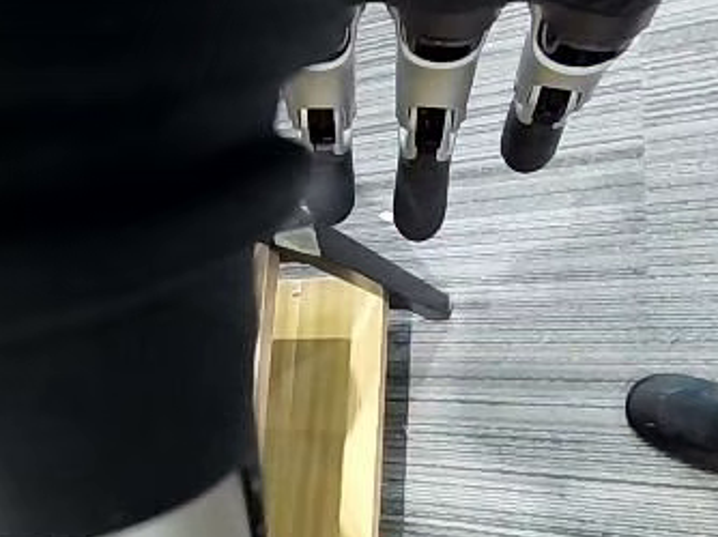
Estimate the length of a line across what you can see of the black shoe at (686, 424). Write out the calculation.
Real size ≈ 6.4 cm
Opposite edges: (674, 456), (702, 382)
Size in the image = √((702 − 674)² + (456 − 382)²) = 79 px
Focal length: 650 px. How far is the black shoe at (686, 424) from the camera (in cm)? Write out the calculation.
Distance = focal length × real size ÷ size in the image = 650 × 6.4 ÷ 79 = 52.7 cm
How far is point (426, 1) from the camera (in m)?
0.082
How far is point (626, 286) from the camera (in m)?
0.568
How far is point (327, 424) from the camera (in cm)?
54.7
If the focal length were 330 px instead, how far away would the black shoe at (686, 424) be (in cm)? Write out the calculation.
Distance = focal length × real size ÷ size in the image = 330 × 6.4 ÷ 79 = 26.7 cm
